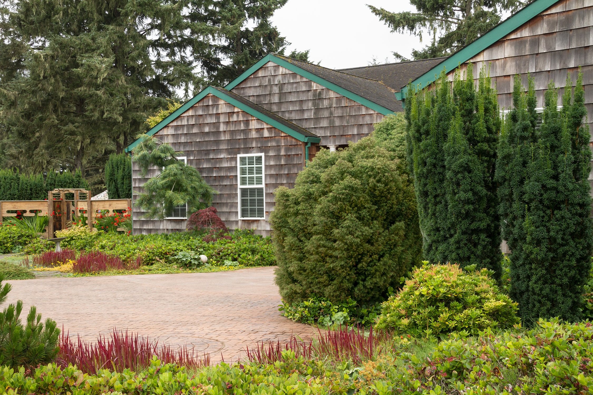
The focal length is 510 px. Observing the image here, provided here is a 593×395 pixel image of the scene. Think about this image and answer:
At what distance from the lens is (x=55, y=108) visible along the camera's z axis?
1187 inches

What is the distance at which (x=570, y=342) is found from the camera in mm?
3674

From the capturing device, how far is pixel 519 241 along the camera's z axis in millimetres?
5102

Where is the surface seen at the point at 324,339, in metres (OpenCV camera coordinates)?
(0.26, 1.35, 4.85)

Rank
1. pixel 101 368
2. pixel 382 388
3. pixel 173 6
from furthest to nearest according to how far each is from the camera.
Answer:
pixel 173 6
pixel 101 368
pixel 382 388

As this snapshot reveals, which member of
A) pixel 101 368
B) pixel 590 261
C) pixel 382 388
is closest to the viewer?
pixel 382 388

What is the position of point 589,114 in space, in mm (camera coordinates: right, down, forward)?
(4678, -1329, 8156)

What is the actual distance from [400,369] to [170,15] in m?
29.3

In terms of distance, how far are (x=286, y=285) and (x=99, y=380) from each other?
2.91m

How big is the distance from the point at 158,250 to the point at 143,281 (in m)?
2.20

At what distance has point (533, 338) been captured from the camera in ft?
11.7

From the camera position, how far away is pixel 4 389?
335cm

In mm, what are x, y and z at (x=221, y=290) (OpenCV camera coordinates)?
(-1223, 1529, 8352)

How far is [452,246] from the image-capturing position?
5488mm

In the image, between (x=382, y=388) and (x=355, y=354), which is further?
(x=355, y=354)

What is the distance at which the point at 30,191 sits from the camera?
72.6 feet

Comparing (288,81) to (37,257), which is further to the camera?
(288,81)

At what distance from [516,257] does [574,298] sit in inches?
25.0

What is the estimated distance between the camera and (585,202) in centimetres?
490

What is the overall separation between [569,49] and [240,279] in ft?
22.8

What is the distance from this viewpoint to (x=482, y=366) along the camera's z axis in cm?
338

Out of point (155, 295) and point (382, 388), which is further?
point (155, 295)

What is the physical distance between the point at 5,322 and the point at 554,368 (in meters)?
3.64
